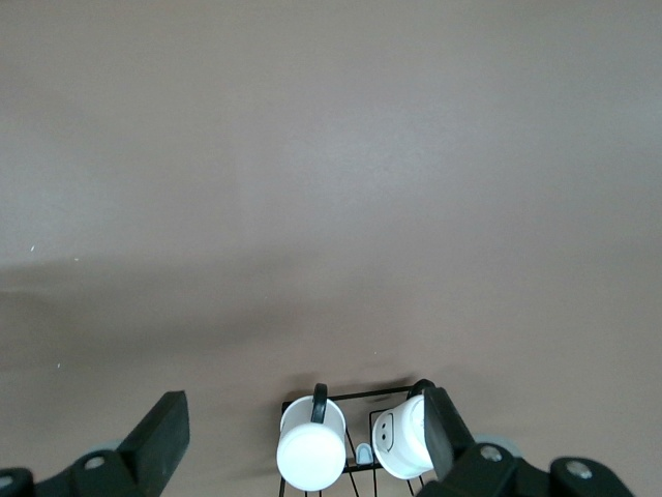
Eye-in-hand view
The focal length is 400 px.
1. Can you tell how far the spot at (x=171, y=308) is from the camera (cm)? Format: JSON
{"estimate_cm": 61.3}
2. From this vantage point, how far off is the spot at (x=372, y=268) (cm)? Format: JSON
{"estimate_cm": 61.8}
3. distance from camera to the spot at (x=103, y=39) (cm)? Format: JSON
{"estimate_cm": 55.9}
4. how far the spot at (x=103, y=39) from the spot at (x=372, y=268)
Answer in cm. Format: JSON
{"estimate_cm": 50.7}
